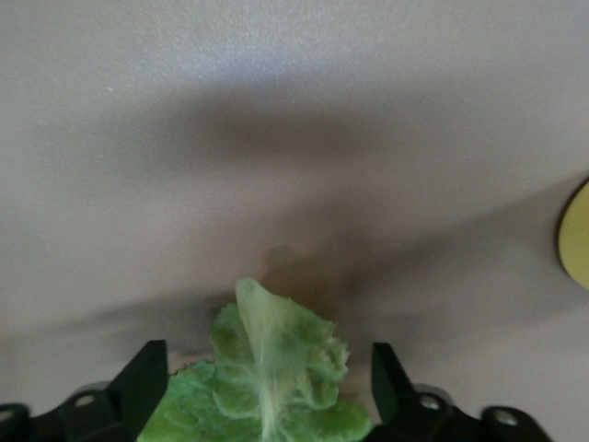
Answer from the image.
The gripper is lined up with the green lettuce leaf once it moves 0.1 centimeters to the left and 0.8 centimeters down.
